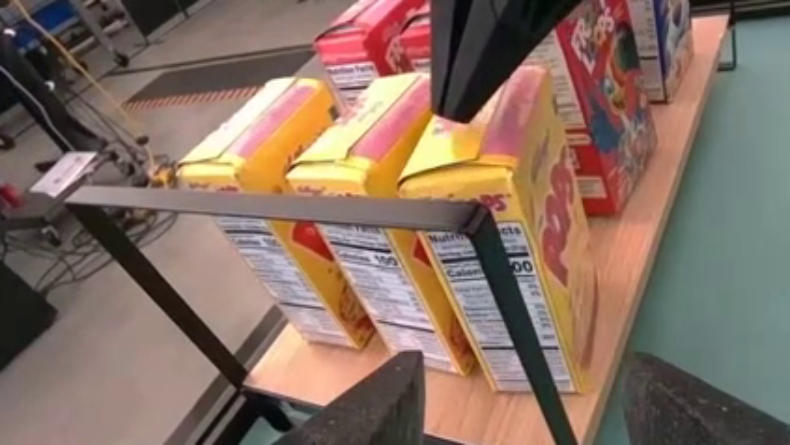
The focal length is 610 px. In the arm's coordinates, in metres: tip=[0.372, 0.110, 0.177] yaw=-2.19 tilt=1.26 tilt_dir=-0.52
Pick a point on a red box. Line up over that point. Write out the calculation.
Red box: at (359, 51)
Going straight down, the gripper lands: below the image
Error right in the image: about -0.078 m
Error up in the image: about 0.264 m
Image right, in the arm's axes = (cos(yaw), sin(yaw)) = (cos(-2.19), sin(-2.19)) = (-0.580, -0.814)
Image up, in the arm's axes = (-sin(yaw), cos(yaw)) = (0.814, -0.580)
Move = error right * image right + error up * image up = -0.078 * (-0.580, -0.814) + 0.264 * (0.814, -0.580) = (0.260, -0.090) m
Target = tip + move = (0.372, 0.110) + (0.260, -0.090) = (0.632, 0.020) m
Distance to move = sqrt(0.260^2 + (-0.090)^2) = 0.275 m
Lined up before the move (within 0.02 m)? 0.275 >= 0.02, so no
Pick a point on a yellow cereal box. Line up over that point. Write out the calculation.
Yellow cereal box: at (238, 161)
Going straight down, the gripper lands: below the image
Error right in the image: about -0.114 m
Error up in the image: about 0.152 m
Image right, in the arm's axes = (cos(yaw), sin(yaw)) = (cos(-2.19), sin(-2.19)) = (-0.580, -0.814)
Image up, in the arm's axes = (-sin(yaw), cos(yaw)) = (0.814, -0.580)
Move = error right * image right + error up * image up = -0.114 * (-0.580, -0.814) + 0.152 * (0.814, -0.580) = (0.190, 0.005) m
Target = tip + move = (0.372, 0.110) + (0.190, 0.005) = (0.562, 0.115) m
Distance to move = sqrt(0.190^2 + 0.005^2) = 0.190 m
Lined up before the move (within 0.02 m)? 0.190 >= 0.02, so no
